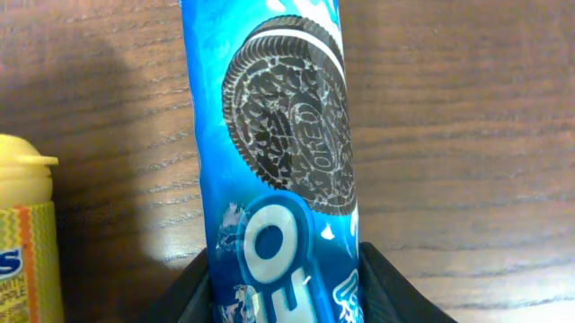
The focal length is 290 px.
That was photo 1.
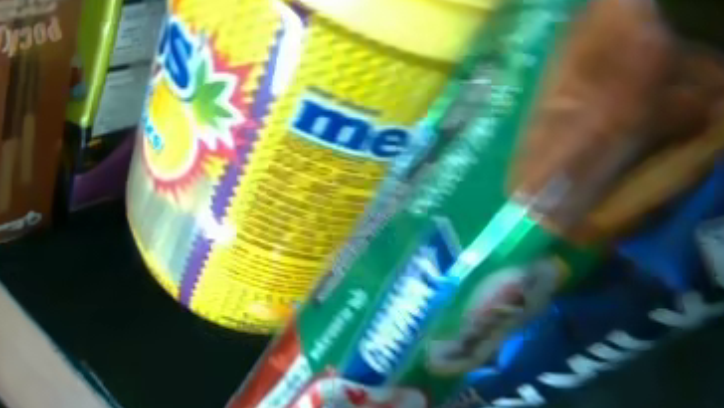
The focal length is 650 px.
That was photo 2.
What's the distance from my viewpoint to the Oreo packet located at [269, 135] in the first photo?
Along the camera's viewing axis, the Oreo packet located at [269, 135] in the first photo is 6.5 cm out.
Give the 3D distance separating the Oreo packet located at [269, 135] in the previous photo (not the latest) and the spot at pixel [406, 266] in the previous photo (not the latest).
The Oreo packet located at [269, 135] in the previous photo (not the latest) and the spot at pixel [406, 266] in the previous photo (not the latest) are 7.7 cm apart.
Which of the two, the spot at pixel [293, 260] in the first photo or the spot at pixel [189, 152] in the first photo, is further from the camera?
For the spot at pixel [293, 260] in the first photo versus the spot at pixel [189, 152] in the first photo, the deeper object is the spot at pixel [189, 152] in the first photo.
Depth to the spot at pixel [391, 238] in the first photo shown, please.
Measured from the camera, the spot at pixel [391, 238] in the first photo shown is 10.6 cm away.
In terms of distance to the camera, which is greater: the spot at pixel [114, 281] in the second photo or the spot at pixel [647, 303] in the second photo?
Seen from the camera, of the spot at pixel [114, 281] in the second photo and the spot at pixel [647, 303] in the second photo the further one is the spot at pixel [114, 281] in the second photo.
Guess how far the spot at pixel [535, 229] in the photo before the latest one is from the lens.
The range from the camera to the spot at pixel [535, 229] in the photo before the latest one is 10.6 cm.
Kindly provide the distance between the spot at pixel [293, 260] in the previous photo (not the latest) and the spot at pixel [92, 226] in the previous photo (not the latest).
The spot at pixel [293, 260] in the previous photo (not the latest) and the spot at pixel [92, 226] in the previous photo (not the latest) sit about 8.2 cm from each other.
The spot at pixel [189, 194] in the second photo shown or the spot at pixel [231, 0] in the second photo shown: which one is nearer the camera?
Depth-wise, of the spot at pixel [189, 194] in the second photo shown and the spot at pixel [231, 0] in the second photo shown, the nearer is the spot at pixel [231, 0] in the second photo shown.
